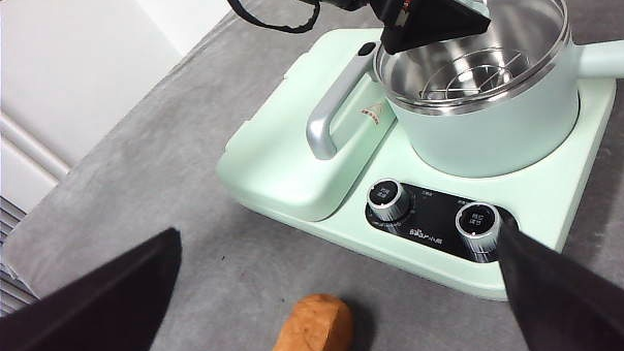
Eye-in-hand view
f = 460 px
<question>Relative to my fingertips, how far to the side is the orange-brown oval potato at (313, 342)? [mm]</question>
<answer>21 millimetres to the left</answer>
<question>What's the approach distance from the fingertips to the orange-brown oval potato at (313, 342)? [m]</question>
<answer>0.181 metres</answer>
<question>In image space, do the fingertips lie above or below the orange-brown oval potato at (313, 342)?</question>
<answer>above</answer>
